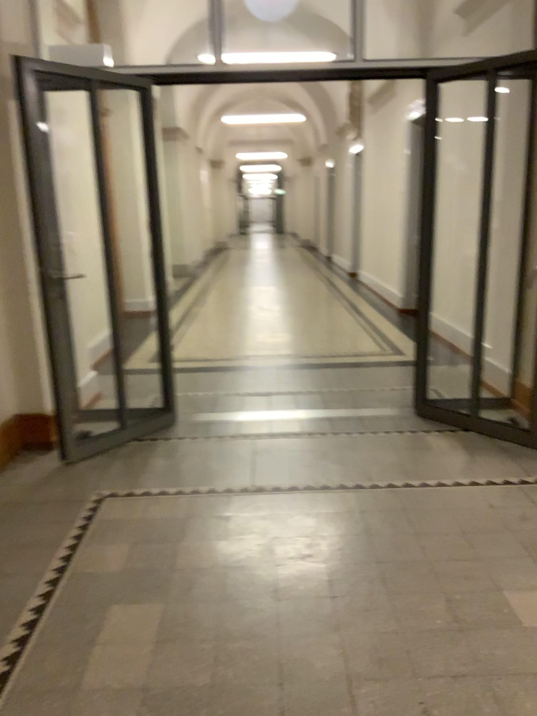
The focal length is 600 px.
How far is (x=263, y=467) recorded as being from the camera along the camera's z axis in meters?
3.20

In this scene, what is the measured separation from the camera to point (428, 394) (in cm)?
420

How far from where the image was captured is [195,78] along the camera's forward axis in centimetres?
355

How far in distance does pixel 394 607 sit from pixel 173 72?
3090 millimetres

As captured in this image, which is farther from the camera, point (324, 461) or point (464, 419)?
point (464, 419)

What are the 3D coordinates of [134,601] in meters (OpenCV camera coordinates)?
(-0.48, 0.90, 2.15)

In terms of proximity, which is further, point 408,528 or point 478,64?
point 478,64

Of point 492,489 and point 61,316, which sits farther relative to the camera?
point 61,316

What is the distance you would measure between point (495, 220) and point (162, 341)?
244 centimetres

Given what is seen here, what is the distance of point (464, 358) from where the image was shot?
4.97 m

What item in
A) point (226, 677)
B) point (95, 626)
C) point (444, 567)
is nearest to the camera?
point (226, 677)

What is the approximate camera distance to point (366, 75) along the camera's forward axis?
11.9 ft

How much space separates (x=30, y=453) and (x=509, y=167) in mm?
3514

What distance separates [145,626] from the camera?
6.63 feet

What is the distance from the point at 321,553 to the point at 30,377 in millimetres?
2105

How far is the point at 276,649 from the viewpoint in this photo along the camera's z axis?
1.90 m

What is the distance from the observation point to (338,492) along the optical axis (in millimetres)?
2908

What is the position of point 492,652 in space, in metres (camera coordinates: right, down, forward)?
(0.70, 0.94, 1.86)

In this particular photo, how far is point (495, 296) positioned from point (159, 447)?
8.43 feet

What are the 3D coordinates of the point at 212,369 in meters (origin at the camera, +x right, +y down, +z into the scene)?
(-0.45, 0.16, 4.95)

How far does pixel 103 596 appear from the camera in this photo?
2.18m

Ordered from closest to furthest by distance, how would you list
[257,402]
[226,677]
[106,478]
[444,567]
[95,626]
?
[226,677] → [95,626] → [444,567] → [106,478] → [257,402]

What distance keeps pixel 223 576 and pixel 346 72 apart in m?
2.94
